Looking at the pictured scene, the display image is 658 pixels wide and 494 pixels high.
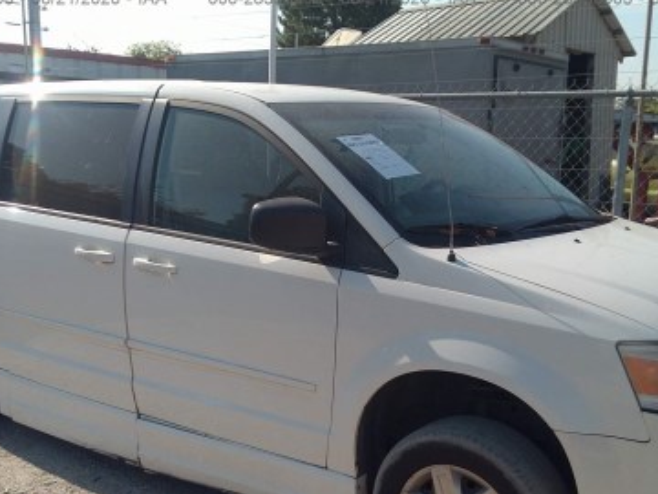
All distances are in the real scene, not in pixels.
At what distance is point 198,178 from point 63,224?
0.80 metres

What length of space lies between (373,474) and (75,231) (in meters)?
1.79

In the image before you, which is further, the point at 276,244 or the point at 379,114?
the point at 379,114

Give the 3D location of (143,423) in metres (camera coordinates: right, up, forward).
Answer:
(-0.82, -0.78, 3.77)

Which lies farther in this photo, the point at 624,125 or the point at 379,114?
the point at 624,125

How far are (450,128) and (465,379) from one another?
1.58 metres

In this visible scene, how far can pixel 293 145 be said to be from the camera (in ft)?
11.2

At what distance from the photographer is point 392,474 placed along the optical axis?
3049 millimetres

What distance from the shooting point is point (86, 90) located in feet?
14.2

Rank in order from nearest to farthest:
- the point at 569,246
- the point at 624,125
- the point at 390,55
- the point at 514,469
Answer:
1. the point at 514,469
2. the point at 569,246
3. the point at 624,125
4. the point at 390,55

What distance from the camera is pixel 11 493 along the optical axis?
4058 millimetres

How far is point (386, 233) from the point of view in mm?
3128

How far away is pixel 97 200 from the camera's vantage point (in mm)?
3999

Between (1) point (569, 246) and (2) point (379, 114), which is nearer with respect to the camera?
(1) point (569, 246)

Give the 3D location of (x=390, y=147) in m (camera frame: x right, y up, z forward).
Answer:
(0.25, 0.41, 3.59)

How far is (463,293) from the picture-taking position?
290 centimetres

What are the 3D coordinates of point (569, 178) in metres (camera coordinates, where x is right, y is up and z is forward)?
(3.59, 1.02, 12.85)

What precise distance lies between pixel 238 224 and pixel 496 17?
1418 cm

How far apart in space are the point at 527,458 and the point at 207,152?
1.84 meters

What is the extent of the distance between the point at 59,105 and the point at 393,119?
5.59 ft

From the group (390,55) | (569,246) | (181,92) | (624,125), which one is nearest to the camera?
(569,246)

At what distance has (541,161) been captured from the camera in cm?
1244

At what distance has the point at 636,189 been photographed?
6157 mm
